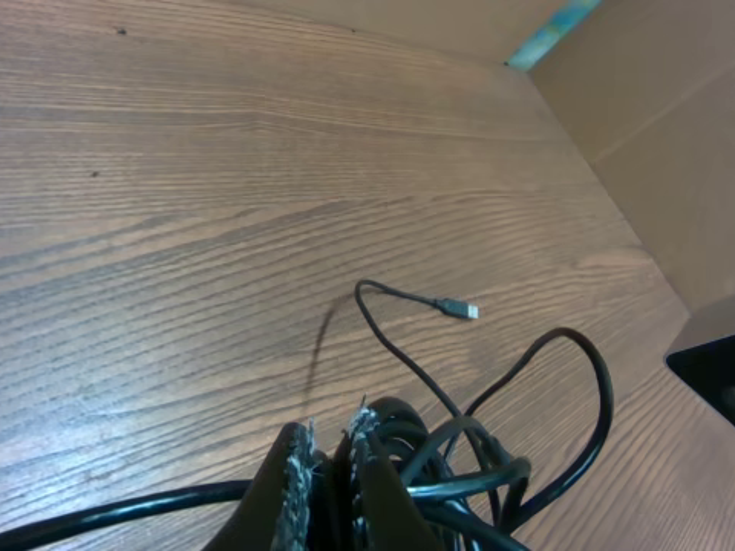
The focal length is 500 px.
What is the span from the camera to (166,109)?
39.0 centimetres

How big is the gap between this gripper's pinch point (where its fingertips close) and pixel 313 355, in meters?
0.268

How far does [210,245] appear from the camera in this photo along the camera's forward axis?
35.3 cm

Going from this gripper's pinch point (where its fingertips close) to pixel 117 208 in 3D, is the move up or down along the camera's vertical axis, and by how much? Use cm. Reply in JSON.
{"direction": "up", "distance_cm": 7.9}

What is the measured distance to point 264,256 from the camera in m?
0.377

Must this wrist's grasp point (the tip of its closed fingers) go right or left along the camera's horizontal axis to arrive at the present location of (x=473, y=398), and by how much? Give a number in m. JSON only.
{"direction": "right", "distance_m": 0.098}

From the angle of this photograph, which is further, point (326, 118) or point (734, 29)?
point (734, 29)

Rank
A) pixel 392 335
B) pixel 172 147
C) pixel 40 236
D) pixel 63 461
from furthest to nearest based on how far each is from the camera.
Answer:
1. pixel 392 335
2. pixel 172 147
3. pixel 40 236
4. pixel 63 461

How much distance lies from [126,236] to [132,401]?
0.110 m

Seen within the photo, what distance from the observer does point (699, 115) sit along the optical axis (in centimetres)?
77.2

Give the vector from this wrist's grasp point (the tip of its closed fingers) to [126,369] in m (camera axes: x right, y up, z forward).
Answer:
(-0.133, -0.020, 0.184)

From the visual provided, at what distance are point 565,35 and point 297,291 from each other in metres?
0.779

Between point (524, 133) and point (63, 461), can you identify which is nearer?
point (63, 461)

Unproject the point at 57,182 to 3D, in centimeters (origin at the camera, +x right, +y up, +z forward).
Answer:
(-20.0, 6.0, 30.7)

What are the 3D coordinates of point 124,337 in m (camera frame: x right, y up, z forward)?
(-0.144, -0.037, 0.287)

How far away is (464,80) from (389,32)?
0.476 feet

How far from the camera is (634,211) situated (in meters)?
0.852

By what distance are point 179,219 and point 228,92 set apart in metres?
0.158

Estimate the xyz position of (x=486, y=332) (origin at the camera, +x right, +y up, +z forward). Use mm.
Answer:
(114, -56, 490)

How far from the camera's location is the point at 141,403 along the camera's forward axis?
0.901ft

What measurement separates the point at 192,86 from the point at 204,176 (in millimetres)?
98

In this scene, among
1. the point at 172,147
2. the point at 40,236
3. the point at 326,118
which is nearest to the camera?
the point at 40,236

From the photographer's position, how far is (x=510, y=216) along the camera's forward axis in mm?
631

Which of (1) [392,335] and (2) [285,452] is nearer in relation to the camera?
(2) [285,452]

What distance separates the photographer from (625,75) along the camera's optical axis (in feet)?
2.733

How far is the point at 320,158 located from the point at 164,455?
0.301m

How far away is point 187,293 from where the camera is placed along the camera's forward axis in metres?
0.325
